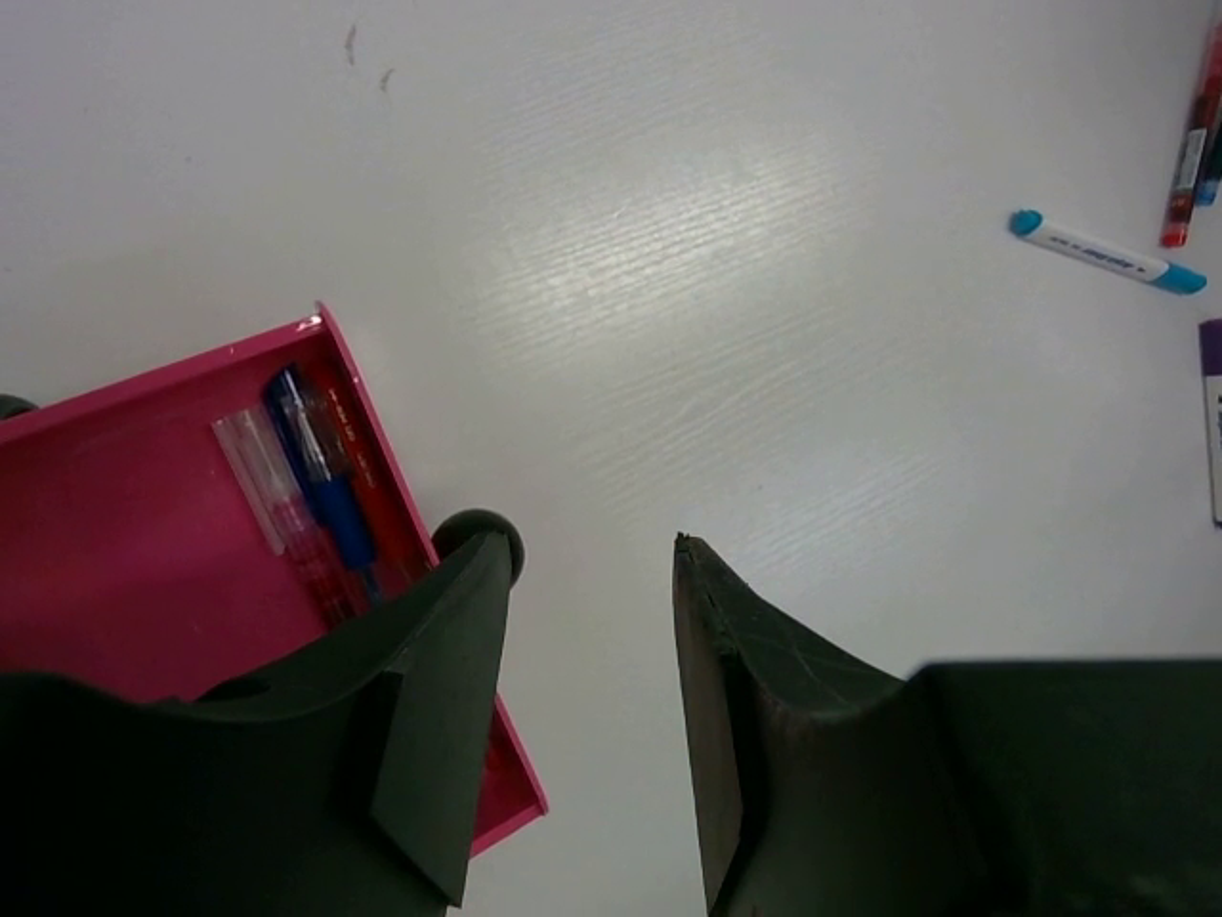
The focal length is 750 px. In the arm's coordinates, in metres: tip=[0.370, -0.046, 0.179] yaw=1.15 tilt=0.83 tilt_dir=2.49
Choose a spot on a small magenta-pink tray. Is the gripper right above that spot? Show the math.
Small magenta-pink tray: at (146, 587)
Spot straight below the gripper: (501, 475)
Offset right in the image ≈ -0.111 m
Offset up in the image ≈ -0.022 m
Image right, in the arm's axes = (cos(yaw), sin(yaw)) = (cos(1.15), sin(1.15)) = (0.408, 0.913)
Image up, in the arm's axes = (-sin(yaw), cos(yaw)) = (-0.913, 0.408)
Move = offset right · image right + offset up · image up = -0.111 · (0.408, 0.913) + (-0.022) · (-0.913, 0.408) = (-0.025, -0.110) m
Goal = tip + move = (0.370, -0.046) + (-0.025, -0.110) = (0.345, -0.156) m
Distance to move = √((-0.025)² + (-0.110)²) = 0.113 m
Lined up (within 0.02 m)? 0.113 ≥ 0.02, so no
